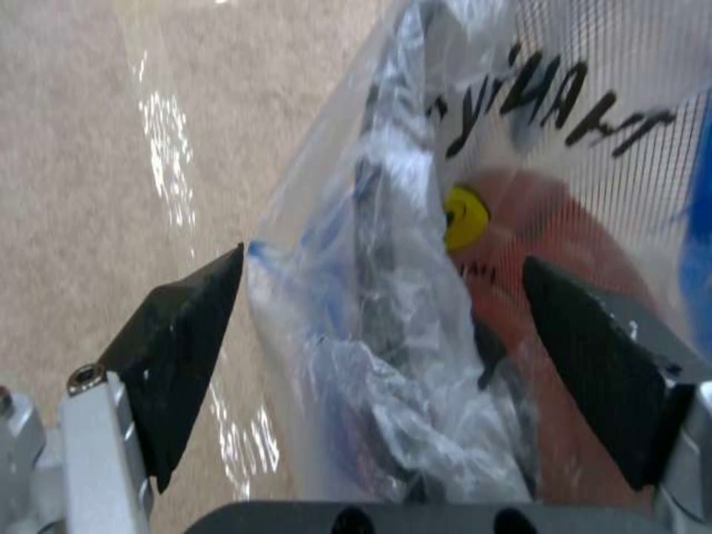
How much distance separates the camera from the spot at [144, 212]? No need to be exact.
It's roughly 14 in from the lens.

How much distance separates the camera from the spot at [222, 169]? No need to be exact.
It's roughly 15 in from the lens.

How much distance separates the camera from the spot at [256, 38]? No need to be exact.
It's roughly 18 in from the lens.

